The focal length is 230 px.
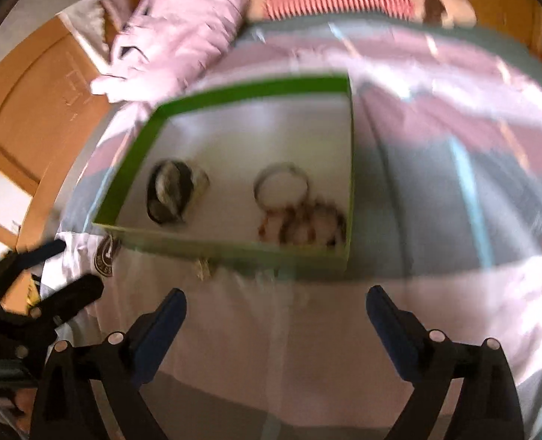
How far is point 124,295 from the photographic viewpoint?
0.242 m

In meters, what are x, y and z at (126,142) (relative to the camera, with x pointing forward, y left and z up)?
(0.419, 0.324, 0.175)

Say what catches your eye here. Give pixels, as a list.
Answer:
- lilac quilt [177,31]

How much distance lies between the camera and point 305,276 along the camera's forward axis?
197 millimetres

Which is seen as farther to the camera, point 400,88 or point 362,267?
point 400,88

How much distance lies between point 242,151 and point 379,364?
280mm

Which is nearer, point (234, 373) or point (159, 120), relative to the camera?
point (234, 373)

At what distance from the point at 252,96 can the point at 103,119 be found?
59.3cm

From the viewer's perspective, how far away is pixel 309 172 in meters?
0.244

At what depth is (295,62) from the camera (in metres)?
0.379

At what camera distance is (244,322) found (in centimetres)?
19.3

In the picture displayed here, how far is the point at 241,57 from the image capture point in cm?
46.1

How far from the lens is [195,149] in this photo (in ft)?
1.044

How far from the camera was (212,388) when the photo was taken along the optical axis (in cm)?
16.8

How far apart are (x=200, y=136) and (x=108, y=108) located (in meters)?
0.520

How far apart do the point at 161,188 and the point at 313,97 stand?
0.212 metres

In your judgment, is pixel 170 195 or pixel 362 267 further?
pixel 170 195

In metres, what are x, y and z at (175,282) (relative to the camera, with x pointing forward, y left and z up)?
(0.230, 0.105, -0.067)
